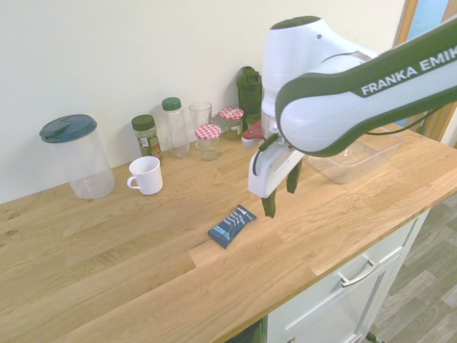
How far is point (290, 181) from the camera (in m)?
0.608
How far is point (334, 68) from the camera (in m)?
0.313
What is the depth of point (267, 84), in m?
0.415
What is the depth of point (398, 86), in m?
0.247
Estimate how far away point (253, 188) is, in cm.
47.0
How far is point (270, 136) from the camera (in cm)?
45.1
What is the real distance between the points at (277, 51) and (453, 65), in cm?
20.6
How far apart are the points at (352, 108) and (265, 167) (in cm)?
18.2
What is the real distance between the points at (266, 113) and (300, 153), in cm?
13.2
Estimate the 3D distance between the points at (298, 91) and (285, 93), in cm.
2.0
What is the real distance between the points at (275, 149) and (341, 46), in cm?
17.1
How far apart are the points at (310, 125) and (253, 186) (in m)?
0.190
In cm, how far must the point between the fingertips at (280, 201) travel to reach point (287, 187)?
4.1
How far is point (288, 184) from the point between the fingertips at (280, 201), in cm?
4.4
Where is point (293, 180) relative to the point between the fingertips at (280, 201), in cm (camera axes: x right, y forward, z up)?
2.6, 0.1, 4.4
